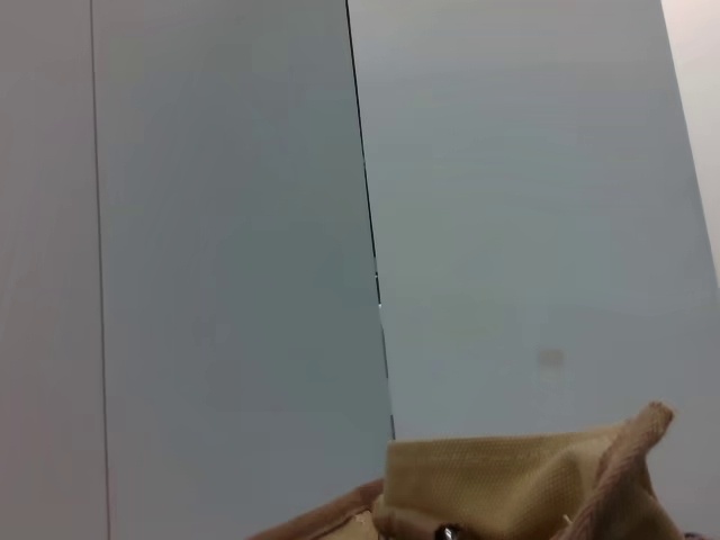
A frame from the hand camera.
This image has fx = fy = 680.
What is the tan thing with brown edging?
It is a piece of fabric with brown trim, possibly part of a bag.
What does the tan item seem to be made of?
Woven fabric, like canvas
how much behind the spot at pixel <164, 397> is the spot at pixel <663, 237>
18.1 cm.
The spot at pixel <459, 308> is how far from the camera?
67.6 cm.
how about the grey panelled wall at <226, 225>, is it farther than 30 cm from the camera
(Y/N)
Y.
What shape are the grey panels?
Tall and rectangular
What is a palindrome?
A palindrome is a word or phrase that reads the same forwards and backwards.
